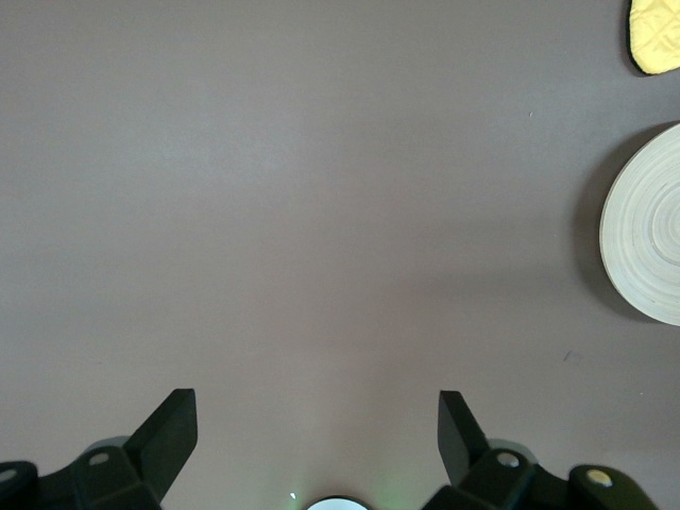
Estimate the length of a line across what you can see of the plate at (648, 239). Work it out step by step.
Physical size ≈ 23.5 cm
Edges: (639, 149), (639, 310)
Size in the image = 310 - 149 = 161 px
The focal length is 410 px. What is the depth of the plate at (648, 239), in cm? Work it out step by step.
Distance = focal length · physical size / size in the image = 410 · 23.5 / 161 = 59.8 cm
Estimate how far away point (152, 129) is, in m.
0.60
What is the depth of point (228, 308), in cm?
65.2
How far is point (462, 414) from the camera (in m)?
0.13
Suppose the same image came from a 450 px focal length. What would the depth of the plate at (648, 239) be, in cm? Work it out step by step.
Distance = focal length · physical size / size in the image = 450 · 23.5 / 161 = 65.7 cm
